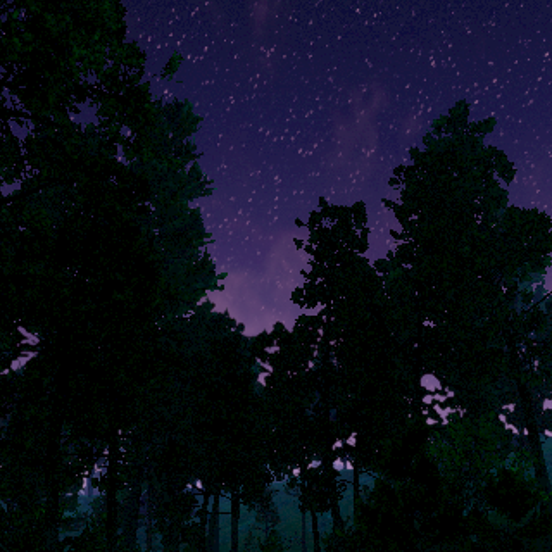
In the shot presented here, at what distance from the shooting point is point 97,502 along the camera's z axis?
78.4m

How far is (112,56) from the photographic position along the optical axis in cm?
3515

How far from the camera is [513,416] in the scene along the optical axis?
7319cm

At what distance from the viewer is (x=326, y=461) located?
140 feet

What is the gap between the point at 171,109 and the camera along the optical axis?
88306 mm

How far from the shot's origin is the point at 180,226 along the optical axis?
80097mm

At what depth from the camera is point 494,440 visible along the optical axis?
44.9 meters

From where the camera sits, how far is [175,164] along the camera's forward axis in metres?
37.8
